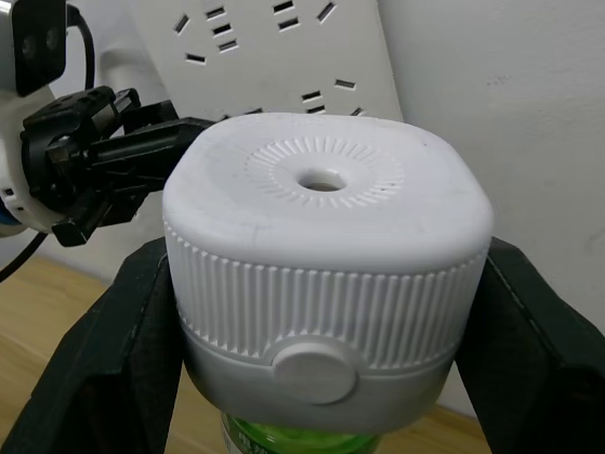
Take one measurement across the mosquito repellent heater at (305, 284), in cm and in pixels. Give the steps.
Actual size ≈ 5.1 cm
Opposite edges: (173, 284), (477, 284)
Apparent size = 477 - 173 = 304 px
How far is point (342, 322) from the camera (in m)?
0.063
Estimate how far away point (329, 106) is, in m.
0.195
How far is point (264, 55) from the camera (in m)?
0.192
